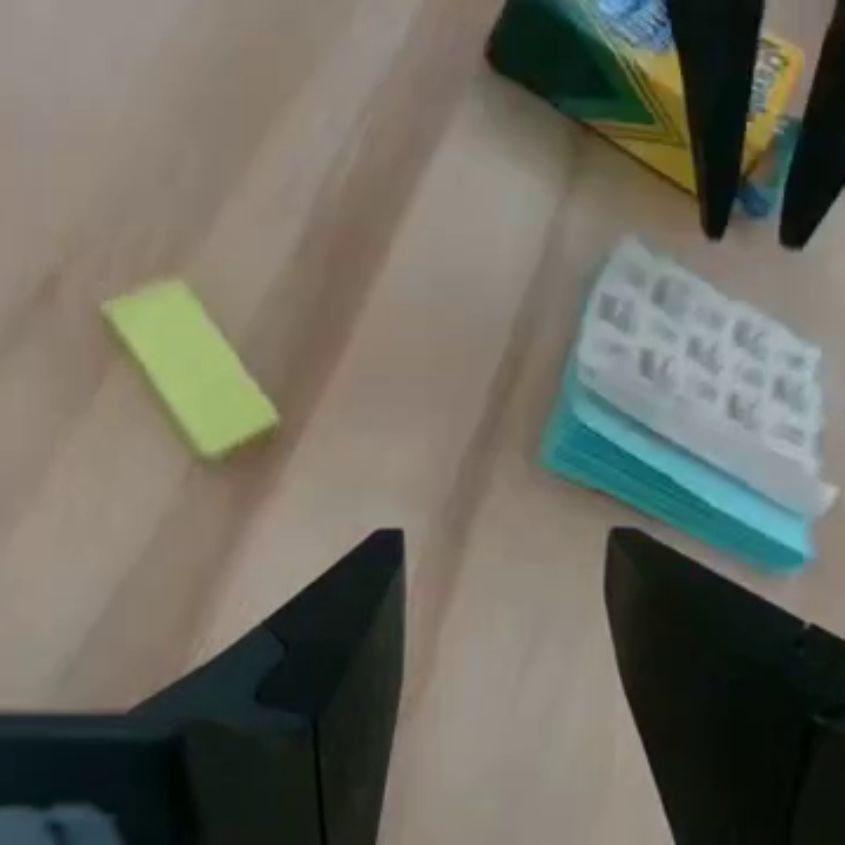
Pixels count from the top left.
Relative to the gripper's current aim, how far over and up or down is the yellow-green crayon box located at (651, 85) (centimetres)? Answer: 6.0 centimetres right / 7.3 centimetres up
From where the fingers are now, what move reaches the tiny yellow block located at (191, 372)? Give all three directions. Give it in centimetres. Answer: 6.7 centimetres left / 0.6 centimetres up / 7.4 centimetres forward
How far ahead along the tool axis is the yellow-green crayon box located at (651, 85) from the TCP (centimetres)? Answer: 17.3 centimetres
